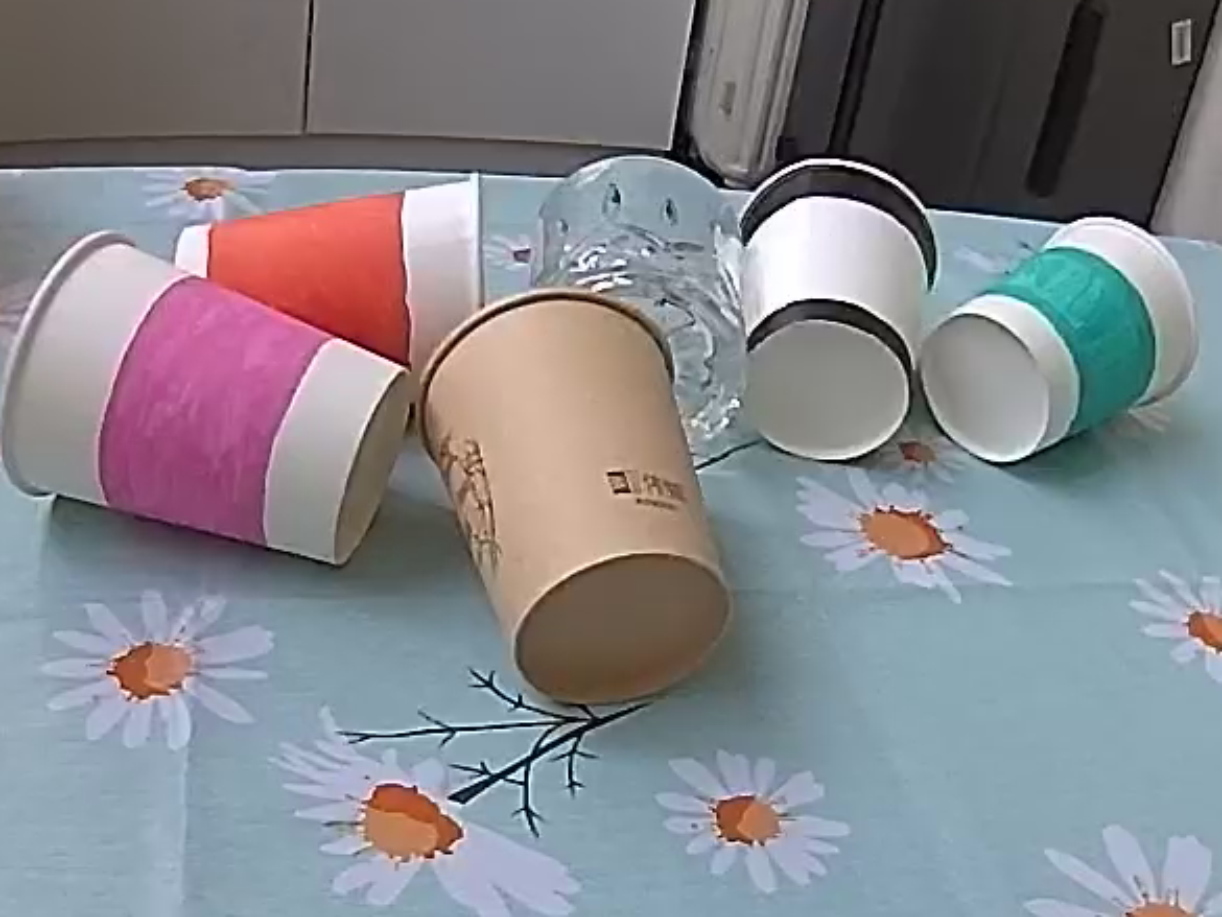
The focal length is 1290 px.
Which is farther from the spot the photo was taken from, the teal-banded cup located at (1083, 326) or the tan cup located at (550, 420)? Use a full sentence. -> Of the teal-banded cup located at (1083, 326) and the tan cup located at (550, 420), the camera is farther from the teal-banded cup.
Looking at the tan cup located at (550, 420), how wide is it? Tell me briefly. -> The tan cup located at (550, 420) is roughly 0.056 m across.
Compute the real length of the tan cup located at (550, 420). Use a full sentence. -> In real life, the tan cup located at (550, 420) is about 0.105 m long.
